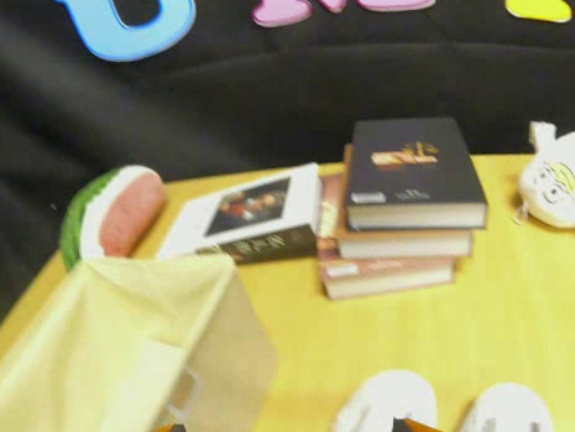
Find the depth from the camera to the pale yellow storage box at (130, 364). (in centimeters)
approximately 43.8 centimetres

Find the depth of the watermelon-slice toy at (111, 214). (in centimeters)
approximately 63.5 centimetres

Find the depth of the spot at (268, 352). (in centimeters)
approximately 39.0 centimetres

